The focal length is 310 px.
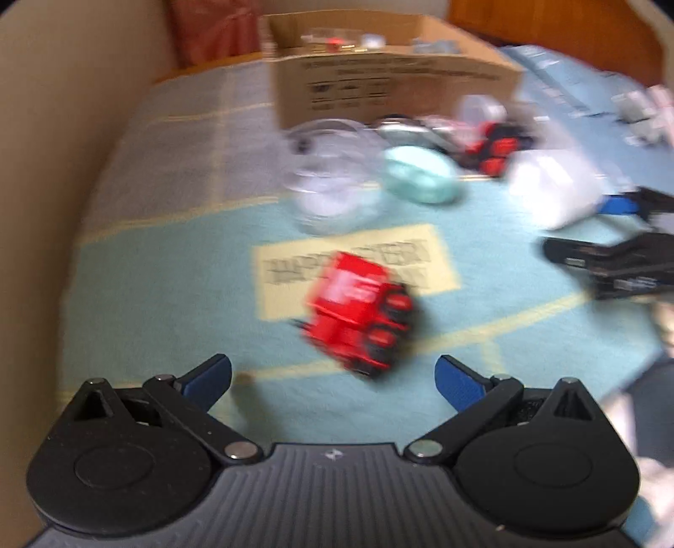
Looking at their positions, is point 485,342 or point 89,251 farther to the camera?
point 89,251

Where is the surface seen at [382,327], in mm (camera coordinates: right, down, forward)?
(22, 20, 139)

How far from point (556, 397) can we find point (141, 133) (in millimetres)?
387

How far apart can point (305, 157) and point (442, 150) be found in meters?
0.111

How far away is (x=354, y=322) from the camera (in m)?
0.136

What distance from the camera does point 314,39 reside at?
0.969ft

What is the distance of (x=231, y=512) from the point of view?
4.1 cm

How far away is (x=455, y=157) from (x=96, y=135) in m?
0.443

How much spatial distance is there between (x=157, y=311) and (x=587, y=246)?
27.6 cm

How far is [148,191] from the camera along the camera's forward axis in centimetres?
21.9

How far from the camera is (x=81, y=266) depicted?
0.184 m

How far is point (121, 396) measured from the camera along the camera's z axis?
77mm

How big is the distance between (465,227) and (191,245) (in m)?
0.191

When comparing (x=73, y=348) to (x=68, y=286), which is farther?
(x=68, y=286)

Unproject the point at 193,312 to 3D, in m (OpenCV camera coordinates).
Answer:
(-0.082, 0.017, 0.172)

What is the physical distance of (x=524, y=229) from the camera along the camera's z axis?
0.210 m

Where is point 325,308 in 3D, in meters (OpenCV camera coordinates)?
(-0.004, 0.011, 0.140)

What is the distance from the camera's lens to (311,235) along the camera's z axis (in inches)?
7.91

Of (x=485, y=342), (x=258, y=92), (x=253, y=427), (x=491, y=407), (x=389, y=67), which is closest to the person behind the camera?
(x=491, y=407)

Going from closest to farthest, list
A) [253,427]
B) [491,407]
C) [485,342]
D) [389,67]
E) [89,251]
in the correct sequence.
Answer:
[491,407]
[253,427]
[485,342]
[89,251]
[389,67]

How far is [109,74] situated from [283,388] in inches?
20.54

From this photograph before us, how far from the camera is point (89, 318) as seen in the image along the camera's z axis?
0.165 m

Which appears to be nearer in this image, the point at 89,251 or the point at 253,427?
the point at 253,427
